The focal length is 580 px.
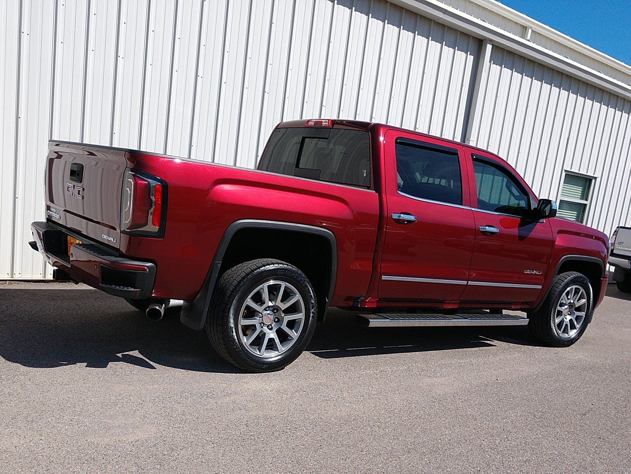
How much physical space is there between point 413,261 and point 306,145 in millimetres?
1436

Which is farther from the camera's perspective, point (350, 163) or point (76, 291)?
point (76, 291)

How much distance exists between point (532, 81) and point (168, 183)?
910 cm

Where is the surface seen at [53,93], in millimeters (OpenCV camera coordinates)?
(-2769, -1512, 6164)

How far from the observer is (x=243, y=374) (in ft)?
14.0

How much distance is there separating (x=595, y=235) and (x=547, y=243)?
0.98m

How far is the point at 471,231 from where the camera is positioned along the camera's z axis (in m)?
5.16

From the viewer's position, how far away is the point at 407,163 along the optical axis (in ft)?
16.2

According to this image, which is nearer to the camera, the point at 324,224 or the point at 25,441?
the point at 25,441

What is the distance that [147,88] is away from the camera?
6672mm

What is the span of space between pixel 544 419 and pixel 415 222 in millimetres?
1738

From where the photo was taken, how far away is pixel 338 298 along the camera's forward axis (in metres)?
4.66

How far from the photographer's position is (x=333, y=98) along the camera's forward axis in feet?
26.8

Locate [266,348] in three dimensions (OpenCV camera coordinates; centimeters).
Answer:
(-36, 83, 434)

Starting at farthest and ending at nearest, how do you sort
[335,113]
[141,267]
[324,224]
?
1. [335,113]
2. [324,224]
3. [141,267]

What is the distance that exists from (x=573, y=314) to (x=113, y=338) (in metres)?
4.71

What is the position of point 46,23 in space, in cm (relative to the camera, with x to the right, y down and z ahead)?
(-276, -219, 600)

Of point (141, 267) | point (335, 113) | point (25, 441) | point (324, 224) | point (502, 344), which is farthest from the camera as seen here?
point (335, 113)

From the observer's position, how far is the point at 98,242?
4.06 metres

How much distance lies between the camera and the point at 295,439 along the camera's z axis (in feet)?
10.8

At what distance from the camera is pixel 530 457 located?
3.41 m

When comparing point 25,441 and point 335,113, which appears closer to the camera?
point 25,441

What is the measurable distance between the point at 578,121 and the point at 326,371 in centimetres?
957
